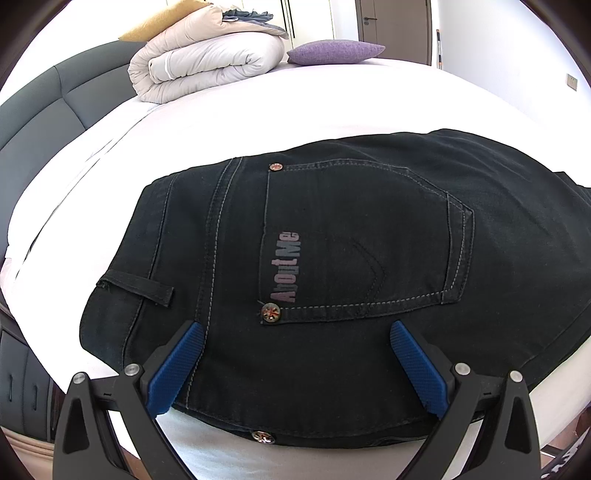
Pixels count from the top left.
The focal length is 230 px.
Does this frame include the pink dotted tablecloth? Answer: No.
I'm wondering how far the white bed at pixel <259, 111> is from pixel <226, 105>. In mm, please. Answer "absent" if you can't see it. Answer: Approx. 151 mm.
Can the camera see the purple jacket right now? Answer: No.
